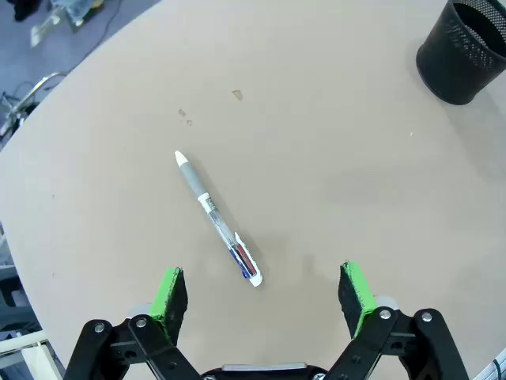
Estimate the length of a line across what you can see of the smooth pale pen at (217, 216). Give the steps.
Physical size: about 13.9 cm
Opposite edges: (178, 151), (259, 284)
Apparent size = sqrt((259 - 178)^2 + (284 - 151)^2) = 156 px
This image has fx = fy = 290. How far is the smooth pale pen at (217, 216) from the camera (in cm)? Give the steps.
Depth = focal length * physical size / apparent size = 290 * 13.9 / 156 = 25.8 cm
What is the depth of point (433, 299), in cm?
21.5
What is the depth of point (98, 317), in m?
0.257
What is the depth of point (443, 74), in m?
0.208
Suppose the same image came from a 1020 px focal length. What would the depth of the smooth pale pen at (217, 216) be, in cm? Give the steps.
Depth = focal length * physical size / apparent size = 1020 * 13.9 / 156 = 90.9 cm
